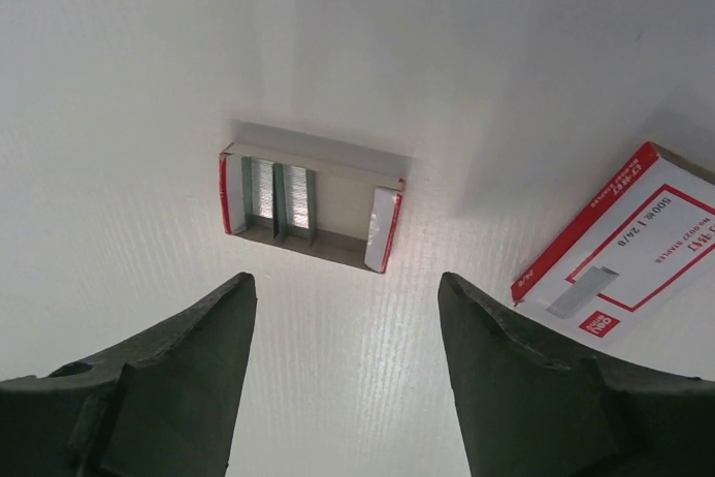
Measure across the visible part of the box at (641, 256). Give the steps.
Real span ≈ 4.0 cm
Edge pixels: (587, 205), (677, 290)
Span in the image = sqrt((677 - 587)^2 + (290 - 205)^2) = 124 px
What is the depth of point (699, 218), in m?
0.126
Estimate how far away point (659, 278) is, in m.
0.140
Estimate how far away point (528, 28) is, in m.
0.122
